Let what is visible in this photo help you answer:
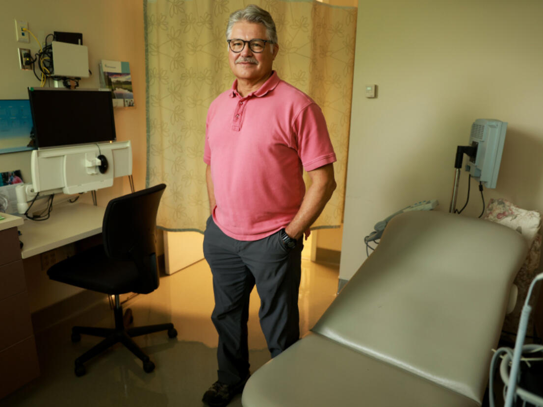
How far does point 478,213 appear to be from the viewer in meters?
2.17

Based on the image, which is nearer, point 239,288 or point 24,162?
point 239,288

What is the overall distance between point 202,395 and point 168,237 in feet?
4.55

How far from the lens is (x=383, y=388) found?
3.78 ft

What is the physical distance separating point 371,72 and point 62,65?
174 cm

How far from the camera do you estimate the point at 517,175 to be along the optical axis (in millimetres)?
2049

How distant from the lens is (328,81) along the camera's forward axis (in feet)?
7.93

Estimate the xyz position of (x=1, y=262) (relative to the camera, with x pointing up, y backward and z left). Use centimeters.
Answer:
(-24, -159, 111)

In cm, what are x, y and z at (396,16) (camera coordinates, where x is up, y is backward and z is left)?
(104, -215, -69)

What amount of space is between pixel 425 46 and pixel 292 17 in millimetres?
783

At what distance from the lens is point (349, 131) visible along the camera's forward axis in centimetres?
251

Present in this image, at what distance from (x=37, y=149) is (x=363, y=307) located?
5.80 feet

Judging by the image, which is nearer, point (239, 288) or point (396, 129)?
point (239, 288)

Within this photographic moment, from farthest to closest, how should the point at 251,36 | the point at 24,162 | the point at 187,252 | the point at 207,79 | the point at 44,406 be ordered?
1. the point at 187,252
2. the point at 207,79
3. the point at 24,162
4. the point at 44,406
5. the point at 251,36

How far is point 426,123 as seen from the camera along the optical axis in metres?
2.20

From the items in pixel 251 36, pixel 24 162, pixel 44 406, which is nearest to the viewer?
pixel 251 36

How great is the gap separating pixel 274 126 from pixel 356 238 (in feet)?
4.51

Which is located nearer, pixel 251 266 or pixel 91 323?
pixel 251 266

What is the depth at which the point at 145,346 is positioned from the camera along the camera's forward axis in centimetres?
213

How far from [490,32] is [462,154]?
67cm

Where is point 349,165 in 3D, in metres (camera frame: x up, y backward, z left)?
(0.24, -2.44, -0.49)

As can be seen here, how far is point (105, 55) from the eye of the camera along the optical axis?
8.11ft

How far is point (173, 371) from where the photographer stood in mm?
1944
